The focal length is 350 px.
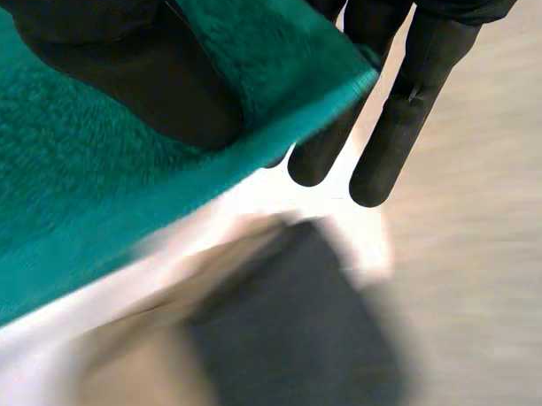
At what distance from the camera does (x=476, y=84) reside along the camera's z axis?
19.13 inches

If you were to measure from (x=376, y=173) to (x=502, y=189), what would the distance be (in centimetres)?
48.0

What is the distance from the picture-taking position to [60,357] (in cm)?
20.0

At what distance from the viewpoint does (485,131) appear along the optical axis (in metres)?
0.499

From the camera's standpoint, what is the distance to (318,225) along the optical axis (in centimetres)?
30.5

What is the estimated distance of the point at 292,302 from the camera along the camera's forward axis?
0.228m

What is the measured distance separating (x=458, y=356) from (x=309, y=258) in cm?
53.6

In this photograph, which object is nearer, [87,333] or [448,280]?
[87,333]

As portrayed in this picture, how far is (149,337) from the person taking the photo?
19.8 centimetres

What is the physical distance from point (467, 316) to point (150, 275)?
0.565 meters

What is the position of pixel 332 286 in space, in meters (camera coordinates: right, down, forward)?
(0.047, 0.064, 0.269)

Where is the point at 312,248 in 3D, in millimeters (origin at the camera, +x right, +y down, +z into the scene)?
(32, 35, 276)

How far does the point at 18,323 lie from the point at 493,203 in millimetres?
584

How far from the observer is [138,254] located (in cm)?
25.4

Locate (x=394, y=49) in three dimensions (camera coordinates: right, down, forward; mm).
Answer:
(185, -231, 520)

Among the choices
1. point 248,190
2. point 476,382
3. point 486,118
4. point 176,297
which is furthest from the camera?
point 476,382

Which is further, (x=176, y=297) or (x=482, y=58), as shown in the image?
(x=482, y=58)

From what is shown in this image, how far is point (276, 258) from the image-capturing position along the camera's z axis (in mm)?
249

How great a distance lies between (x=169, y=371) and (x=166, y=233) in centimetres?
11.4

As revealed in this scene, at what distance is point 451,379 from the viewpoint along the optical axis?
0.660 meters

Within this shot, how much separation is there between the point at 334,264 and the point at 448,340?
483mm

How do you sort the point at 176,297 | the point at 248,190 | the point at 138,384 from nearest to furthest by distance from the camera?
the point at 138,384
the point at 176,297
the point at 248,190

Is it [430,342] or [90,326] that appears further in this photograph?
[430,342]
